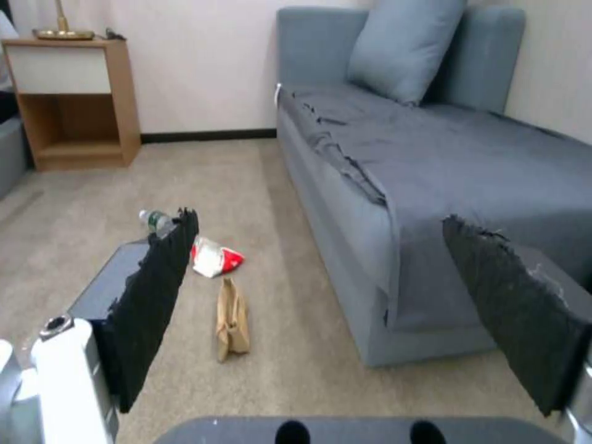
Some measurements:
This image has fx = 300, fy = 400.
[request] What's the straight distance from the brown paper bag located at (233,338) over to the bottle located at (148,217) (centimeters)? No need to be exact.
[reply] About 59 cm.
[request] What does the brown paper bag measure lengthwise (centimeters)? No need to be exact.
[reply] About 17 cm.
